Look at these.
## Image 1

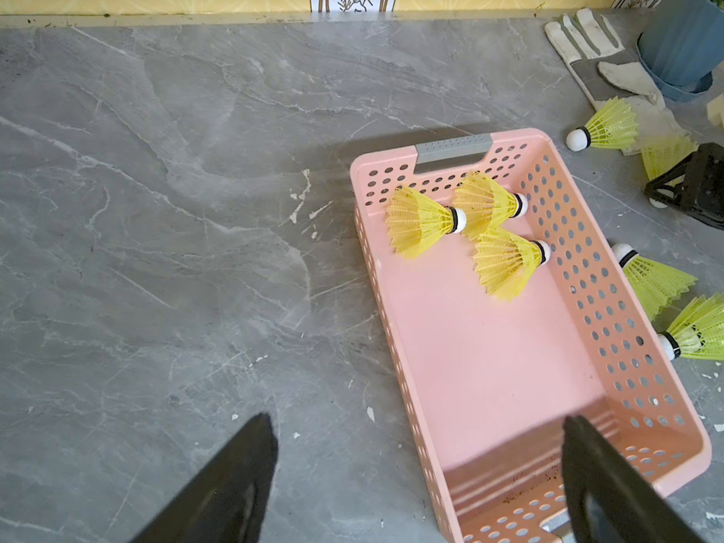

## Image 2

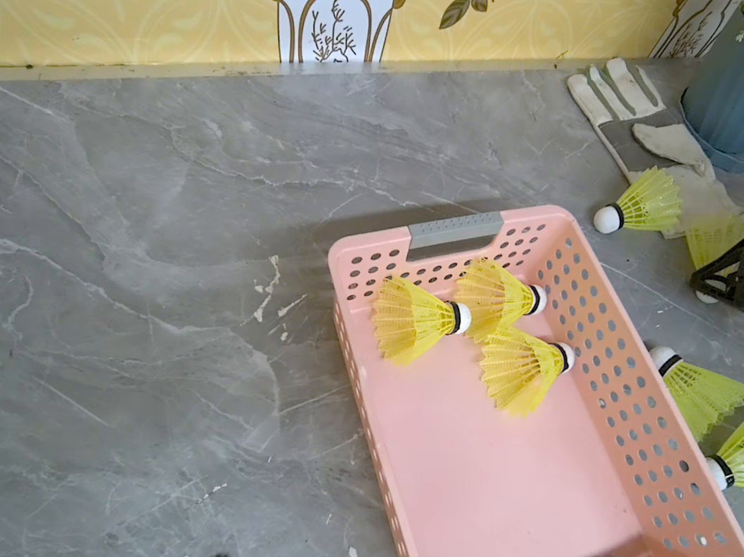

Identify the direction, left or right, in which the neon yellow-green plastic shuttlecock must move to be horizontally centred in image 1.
Left.

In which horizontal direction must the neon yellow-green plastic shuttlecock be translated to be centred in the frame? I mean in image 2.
Left.

